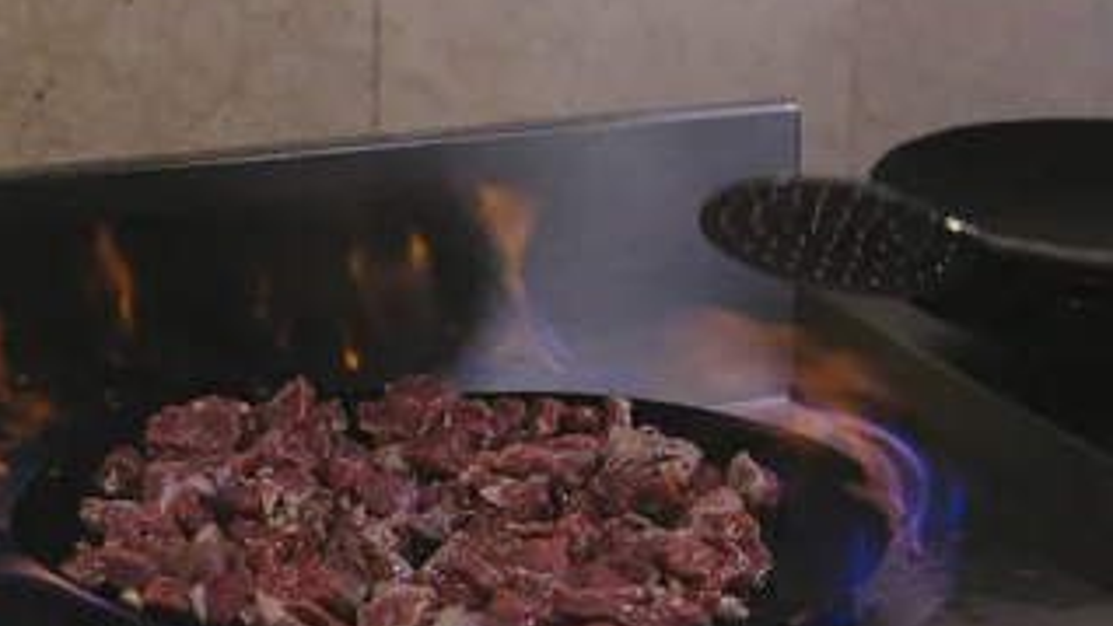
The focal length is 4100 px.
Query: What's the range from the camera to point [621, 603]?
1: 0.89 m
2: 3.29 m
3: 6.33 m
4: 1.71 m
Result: 4
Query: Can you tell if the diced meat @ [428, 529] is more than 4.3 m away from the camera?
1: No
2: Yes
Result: 1
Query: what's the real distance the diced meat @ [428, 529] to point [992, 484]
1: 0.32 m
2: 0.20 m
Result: 1
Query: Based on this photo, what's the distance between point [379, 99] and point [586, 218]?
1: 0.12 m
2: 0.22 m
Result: 2
